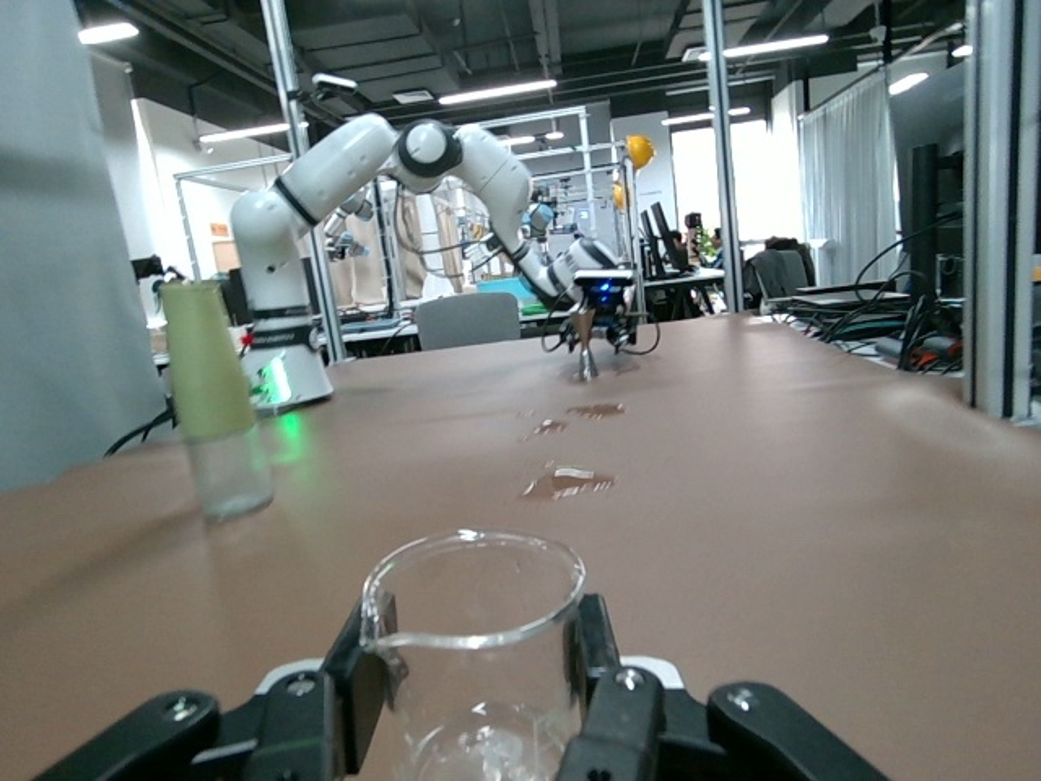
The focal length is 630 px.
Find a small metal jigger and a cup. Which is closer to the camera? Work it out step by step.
Small metal jigger: at (583, 316), depth ≈ 112.4 cm
Cup: at (467, 610), depth ≈ 16.0 cm
Depths: 16.0 < 112.4
Closer: cup
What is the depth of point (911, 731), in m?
0.259
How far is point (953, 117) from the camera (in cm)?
105.5
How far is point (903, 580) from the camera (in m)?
0.368
